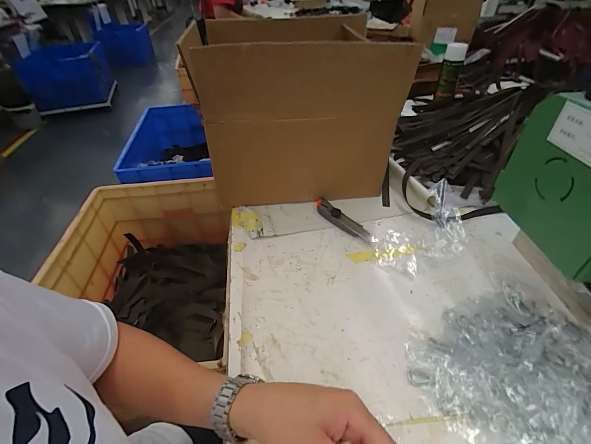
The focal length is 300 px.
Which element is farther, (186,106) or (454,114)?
(186,106)

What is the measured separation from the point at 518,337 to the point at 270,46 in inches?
21.08

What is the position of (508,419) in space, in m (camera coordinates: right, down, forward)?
(0.243, 0.225, 0.348)

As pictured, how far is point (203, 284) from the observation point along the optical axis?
1.353 m

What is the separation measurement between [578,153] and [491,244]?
318 mm

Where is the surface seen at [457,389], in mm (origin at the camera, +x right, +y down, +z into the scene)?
(196, 203, 370)

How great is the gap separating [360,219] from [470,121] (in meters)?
0.432

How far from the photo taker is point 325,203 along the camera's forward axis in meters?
0.668

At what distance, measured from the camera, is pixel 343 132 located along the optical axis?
1.848 ft

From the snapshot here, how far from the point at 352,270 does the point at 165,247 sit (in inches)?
49.50

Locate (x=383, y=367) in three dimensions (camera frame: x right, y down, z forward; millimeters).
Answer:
(117, 194, 406)

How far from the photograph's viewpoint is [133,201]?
1.364 meters

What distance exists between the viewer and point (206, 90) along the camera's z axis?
48.1cm

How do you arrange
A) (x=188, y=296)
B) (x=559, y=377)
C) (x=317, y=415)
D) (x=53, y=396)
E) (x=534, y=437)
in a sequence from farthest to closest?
(x=188, y=296)
(x=559, y=377)
(x=534, y=437)
(x=317, y=415)
(x=53, y=396)

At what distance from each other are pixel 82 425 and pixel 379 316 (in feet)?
1.211

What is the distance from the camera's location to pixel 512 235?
585mm

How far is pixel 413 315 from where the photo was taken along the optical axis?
45.9cm

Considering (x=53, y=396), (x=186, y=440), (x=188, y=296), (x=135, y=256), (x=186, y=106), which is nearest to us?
(x=53, y=396)

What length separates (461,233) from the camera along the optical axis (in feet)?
1.925

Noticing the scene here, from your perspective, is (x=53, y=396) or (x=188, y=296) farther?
(x=188, y=296)

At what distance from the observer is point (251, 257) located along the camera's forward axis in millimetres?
559

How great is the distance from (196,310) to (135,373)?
911 mm
